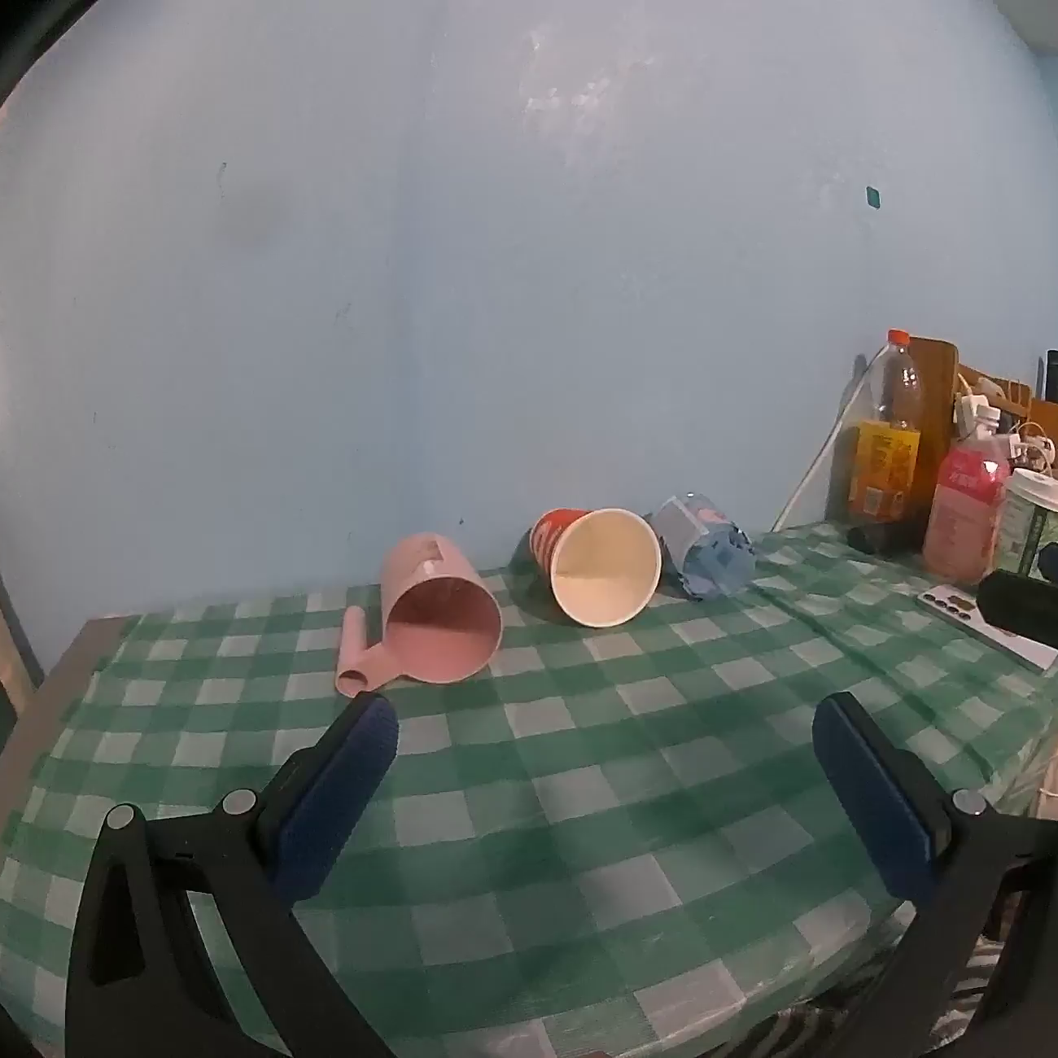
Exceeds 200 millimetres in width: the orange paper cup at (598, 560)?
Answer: No.
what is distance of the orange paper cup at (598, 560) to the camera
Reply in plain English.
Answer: Its depth is about 387 millimetres.
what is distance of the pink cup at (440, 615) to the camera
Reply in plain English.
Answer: Approximately 347 millimetres.
